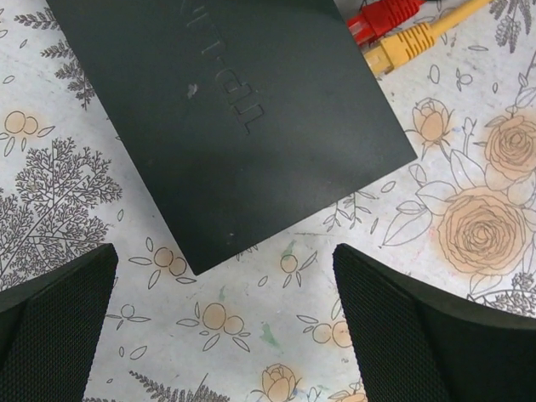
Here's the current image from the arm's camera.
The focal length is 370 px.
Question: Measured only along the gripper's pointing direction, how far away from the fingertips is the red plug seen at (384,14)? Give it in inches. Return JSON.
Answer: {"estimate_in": 3.0}

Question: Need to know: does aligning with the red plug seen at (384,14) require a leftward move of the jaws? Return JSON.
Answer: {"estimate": false}

